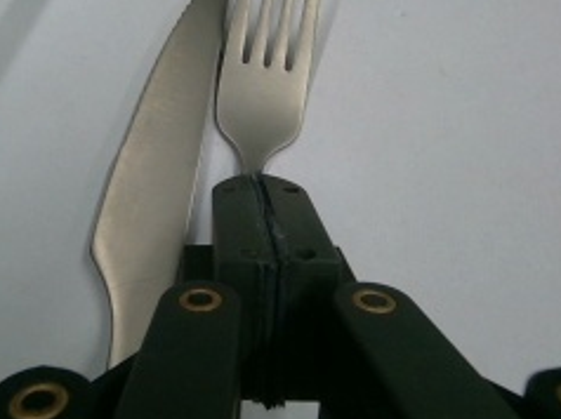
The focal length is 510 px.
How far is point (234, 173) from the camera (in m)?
0.13
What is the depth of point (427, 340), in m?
0.06
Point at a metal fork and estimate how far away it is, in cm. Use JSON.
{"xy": [262, 74], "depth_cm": 13.8}
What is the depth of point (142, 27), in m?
0.14
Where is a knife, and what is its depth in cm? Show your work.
Location: (137, 238)
Opposite edges: (119, 151), (197, 170)
Size in pixels = √((197 − 119)² + (170 − 151)²) = 80 px
Physical size ≈ 2.0 cm
Distance = focal length × physical size ÷ size in pixels = 510 × 2.0 ÷ 80 = 12.8 cm
